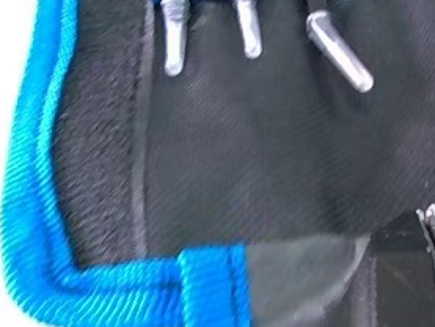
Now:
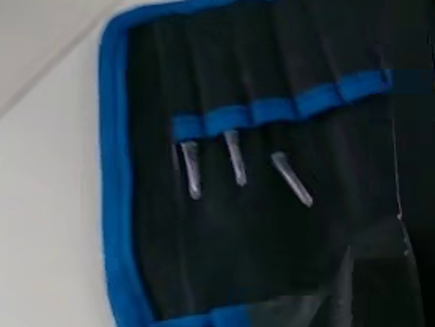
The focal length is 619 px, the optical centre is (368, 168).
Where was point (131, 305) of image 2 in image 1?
[34, 241]
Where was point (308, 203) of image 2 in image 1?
[365, 86]
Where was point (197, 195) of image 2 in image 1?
[176, 71]
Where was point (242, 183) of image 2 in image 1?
[255, 54]
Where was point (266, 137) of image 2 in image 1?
out of view
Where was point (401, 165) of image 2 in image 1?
on the gripper
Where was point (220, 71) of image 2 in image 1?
out of view
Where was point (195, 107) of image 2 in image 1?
out of view
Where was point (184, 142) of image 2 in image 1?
out of view
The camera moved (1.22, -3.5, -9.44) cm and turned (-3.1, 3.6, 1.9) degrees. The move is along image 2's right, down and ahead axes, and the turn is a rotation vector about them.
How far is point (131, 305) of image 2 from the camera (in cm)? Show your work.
In image 1: (34, 241)
Lens distortion: small
Without the rotation = (34, 241) rotated by (3.1, -3.6, -1.9) degrees = (-14, 221)
Shift in x = -14 − 131 = -145 px
Pixels from centre = -14 − 368 = -382 px
Depth = (focal length × move right − pixels from centre × move ahead) / shift = (619 × 1.22 − (-382) × (-9.44)) / (-145) = (755.18 − 3606.08) / (-145) = -2850.9 / (-145) = 19.7 cm
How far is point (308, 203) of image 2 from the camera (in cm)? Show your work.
In image 1: (365, 86)
Lens distortion: small
Without the rotation = (365, 86) rotated by (3.1, -3.6, -1.9) degrees = (323, 52)
Shift in y = 52 − 203 = -151 px
Pixels from centre = 52 − 168 = -116 px
Depth = (focal length × move down − pixels from centre × move ahead) / shift = (619 × (-3.5) − (-116) × (-9.44)) / (-151) = (-2166.5 − 1095.04) / (-151) = -3261.54 / (-151) = 21.6 cm
